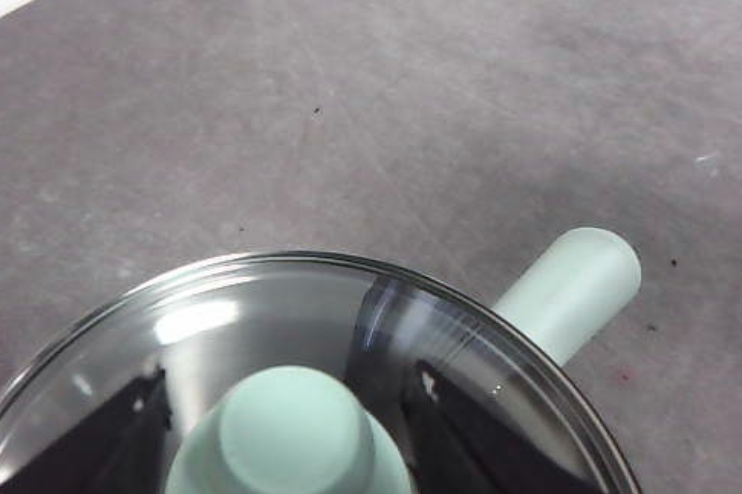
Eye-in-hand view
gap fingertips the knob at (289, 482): 0.6 in.
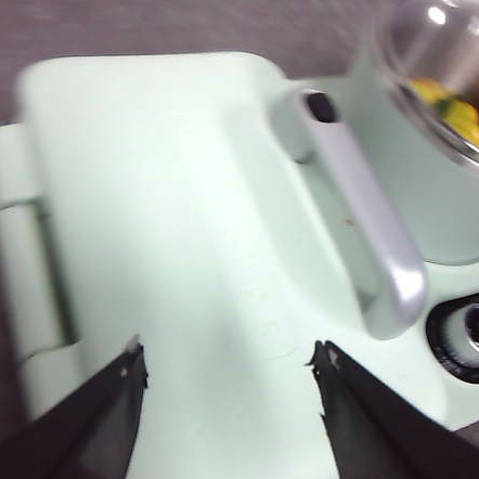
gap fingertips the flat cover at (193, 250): 4.9 in.
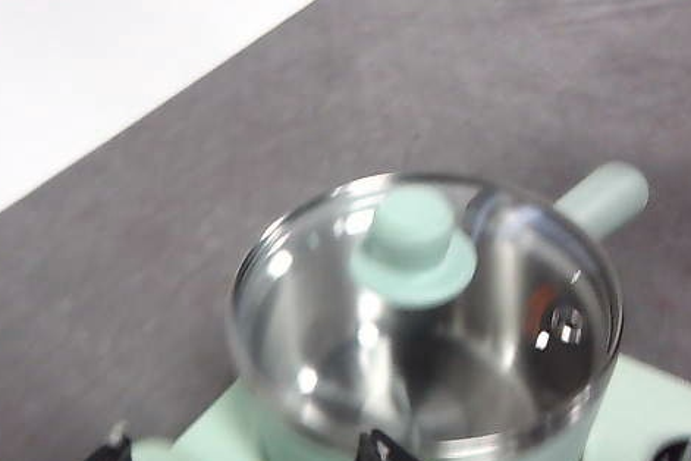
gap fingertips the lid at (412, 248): 5.9 in.
